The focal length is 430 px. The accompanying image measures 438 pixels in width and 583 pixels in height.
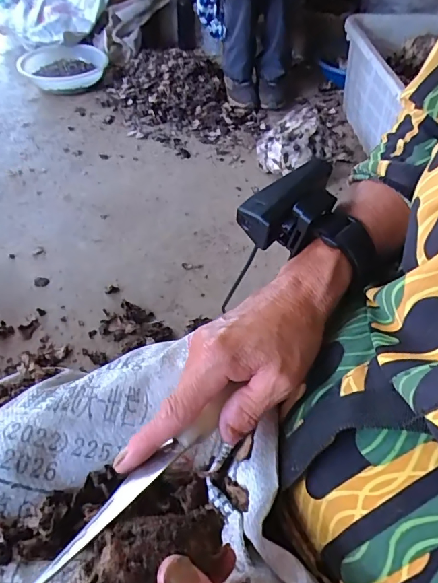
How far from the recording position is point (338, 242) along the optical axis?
10.84 inches

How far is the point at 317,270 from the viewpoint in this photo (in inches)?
10.71

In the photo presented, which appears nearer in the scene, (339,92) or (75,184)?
(75,184)

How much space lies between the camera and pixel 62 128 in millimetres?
1435

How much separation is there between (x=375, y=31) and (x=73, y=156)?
1.031m

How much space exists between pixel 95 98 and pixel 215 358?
61.14 inches

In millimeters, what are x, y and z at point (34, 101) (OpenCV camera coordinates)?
(-673, -693, 1560)

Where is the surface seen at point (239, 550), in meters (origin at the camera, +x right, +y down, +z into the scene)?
(0.012, 0.156, 0.259)

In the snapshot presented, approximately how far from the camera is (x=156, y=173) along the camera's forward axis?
4.083 ft

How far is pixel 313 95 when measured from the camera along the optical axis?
1659 millimetres

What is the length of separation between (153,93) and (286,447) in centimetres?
152.4

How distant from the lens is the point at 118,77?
1674mm

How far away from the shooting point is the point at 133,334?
2.754 ft

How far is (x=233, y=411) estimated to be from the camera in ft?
0.836

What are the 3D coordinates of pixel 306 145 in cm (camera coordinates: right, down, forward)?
(23.1, -38.4, 112.7)

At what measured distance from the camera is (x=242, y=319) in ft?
0.863

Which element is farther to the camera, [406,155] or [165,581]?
[406,155]

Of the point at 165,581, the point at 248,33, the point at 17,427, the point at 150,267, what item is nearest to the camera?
the point at 165,581

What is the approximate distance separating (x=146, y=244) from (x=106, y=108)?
739mm

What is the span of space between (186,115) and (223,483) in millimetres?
1403

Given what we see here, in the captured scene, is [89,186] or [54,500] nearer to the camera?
[54,500]

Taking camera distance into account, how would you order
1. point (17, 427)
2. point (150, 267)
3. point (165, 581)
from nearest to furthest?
point (165, 581) → point (17, 427) → point (150, 267)

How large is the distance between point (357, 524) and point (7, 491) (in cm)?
21.1
